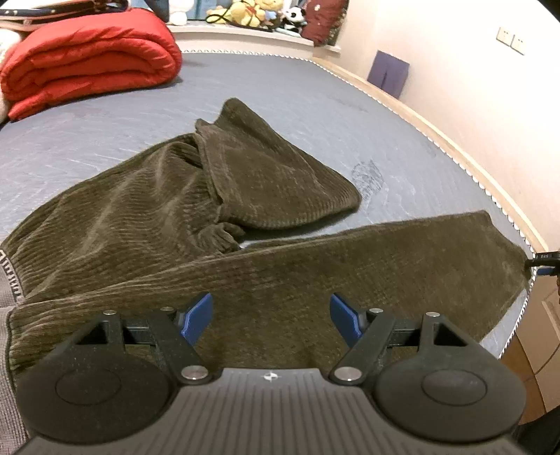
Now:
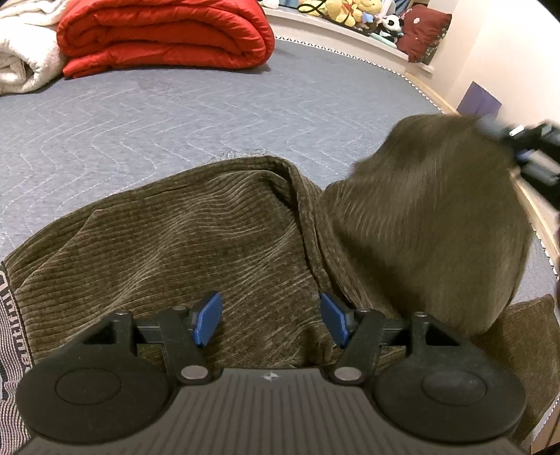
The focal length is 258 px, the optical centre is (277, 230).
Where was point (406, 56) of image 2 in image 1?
[311, 42]
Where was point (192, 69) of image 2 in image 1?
[116, 94]
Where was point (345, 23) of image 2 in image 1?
[250, 24]
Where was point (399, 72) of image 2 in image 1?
[307, 58]
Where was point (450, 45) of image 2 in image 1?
[353, 23]
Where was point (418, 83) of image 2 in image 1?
[326, 63]
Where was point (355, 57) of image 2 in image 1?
[262, 54]
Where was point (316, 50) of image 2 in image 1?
[223, 55]
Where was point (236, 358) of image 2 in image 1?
[165, 266]
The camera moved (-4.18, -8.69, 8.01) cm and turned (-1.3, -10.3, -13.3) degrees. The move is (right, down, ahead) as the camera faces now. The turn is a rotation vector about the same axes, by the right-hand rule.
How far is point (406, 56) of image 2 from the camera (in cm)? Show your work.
Match in image 1: (311, 42)
Lens distortion: too large to triangulate
Depth ≈ 101.3 cm
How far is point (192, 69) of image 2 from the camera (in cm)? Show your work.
Match in image 1: (116, 94)
Lens distortion: too large to triangulate
Depth ≈ 53.7 cm
